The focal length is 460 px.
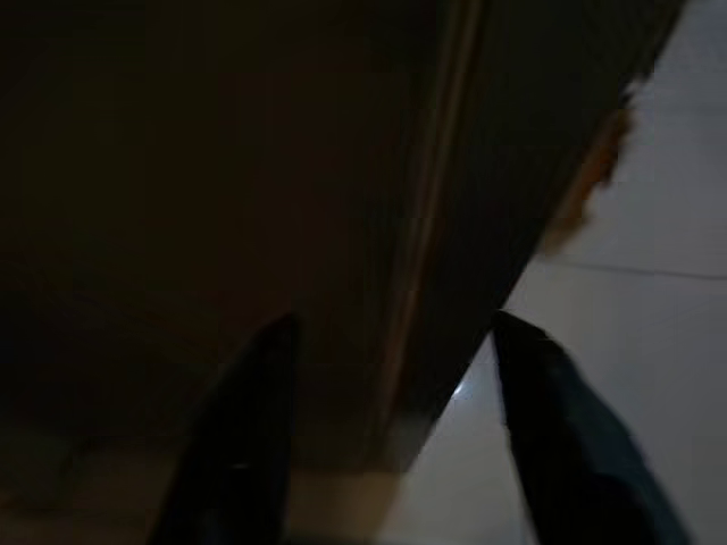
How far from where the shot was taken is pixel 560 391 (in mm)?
77

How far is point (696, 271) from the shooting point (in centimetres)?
84.6

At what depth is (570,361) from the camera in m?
0.08

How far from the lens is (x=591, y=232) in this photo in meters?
0.88

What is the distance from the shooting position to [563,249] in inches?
33.82

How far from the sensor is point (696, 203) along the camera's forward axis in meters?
0.90

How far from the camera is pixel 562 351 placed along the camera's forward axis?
8.7 centimetres

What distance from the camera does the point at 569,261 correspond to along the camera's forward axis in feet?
2.79

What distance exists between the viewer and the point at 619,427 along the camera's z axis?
0.07 metres
